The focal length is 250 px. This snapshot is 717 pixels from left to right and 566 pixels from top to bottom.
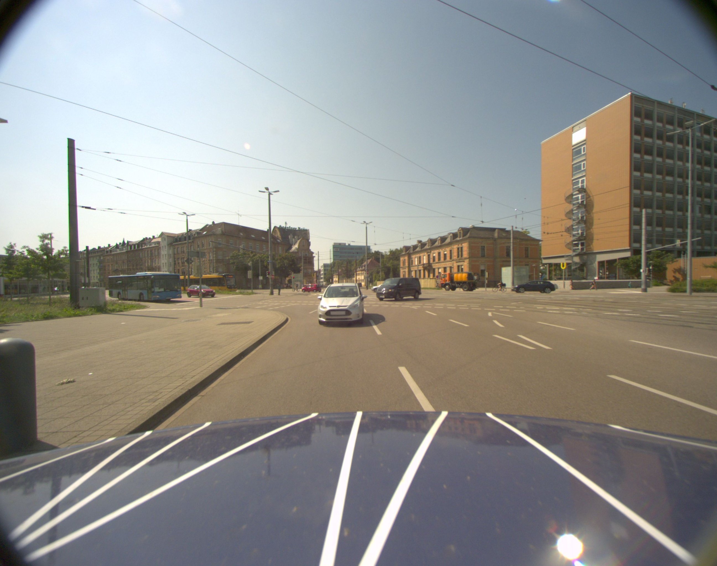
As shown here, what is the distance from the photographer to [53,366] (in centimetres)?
548

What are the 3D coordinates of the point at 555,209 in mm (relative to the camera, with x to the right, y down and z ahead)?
(49663, -19277, 63896)

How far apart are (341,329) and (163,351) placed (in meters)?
5.18

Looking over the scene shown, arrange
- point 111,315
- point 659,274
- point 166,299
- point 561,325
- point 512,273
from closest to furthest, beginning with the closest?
point 561,325, point 111,315, point 166,299, point 512,273, point 659,274

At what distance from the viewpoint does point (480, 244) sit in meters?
55.3

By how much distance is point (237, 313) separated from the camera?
15106 mm

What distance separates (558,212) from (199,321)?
79.6 metres

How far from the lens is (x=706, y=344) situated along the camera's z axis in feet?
21.0

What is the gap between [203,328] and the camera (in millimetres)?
9682

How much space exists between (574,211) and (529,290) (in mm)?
42773

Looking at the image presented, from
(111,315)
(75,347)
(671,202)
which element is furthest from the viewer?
(671,202)

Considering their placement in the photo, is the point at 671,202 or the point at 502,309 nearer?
the point at 502,309

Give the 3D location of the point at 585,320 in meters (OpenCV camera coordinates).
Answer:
(9.27, 1.43, 10.36)

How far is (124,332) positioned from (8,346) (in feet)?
8.18

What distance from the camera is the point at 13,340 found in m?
7.75

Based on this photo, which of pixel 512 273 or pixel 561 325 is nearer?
pixel 561 325

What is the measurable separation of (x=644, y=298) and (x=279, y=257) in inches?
2878

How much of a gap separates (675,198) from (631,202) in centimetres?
1496

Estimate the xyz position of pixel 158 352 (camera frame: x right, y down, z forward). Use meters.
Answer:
(-5.05, 1.66, 6.30)

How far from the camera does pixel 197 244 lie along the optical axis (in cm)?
7340

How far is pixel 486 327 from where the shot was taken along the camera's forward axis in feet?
28.7

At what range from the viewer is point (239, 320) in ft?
39.3

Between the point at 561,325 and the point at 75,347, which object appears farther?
the point at 561,325
